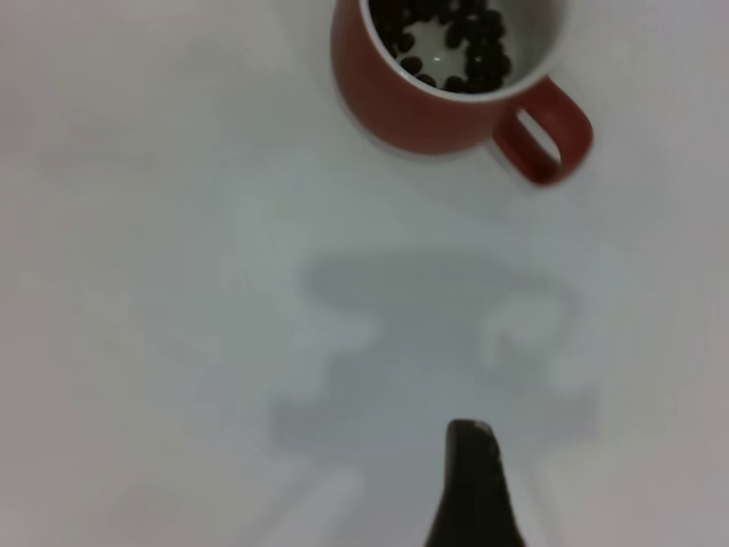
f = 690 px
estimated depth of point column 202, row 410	328 mm.
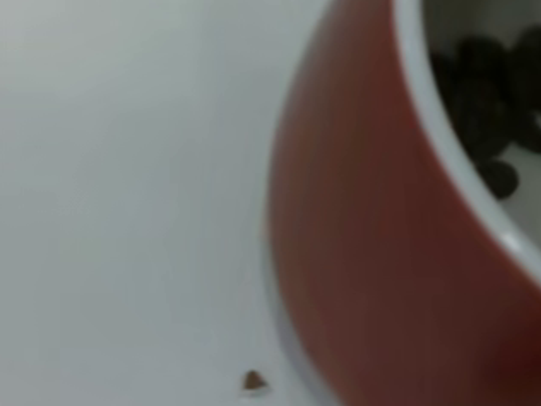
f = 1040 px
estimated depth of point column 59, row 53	202 mm.
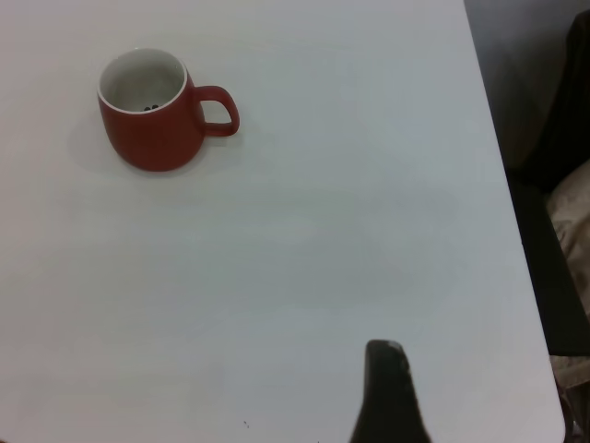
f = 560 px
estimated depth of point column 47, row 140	568 mm.
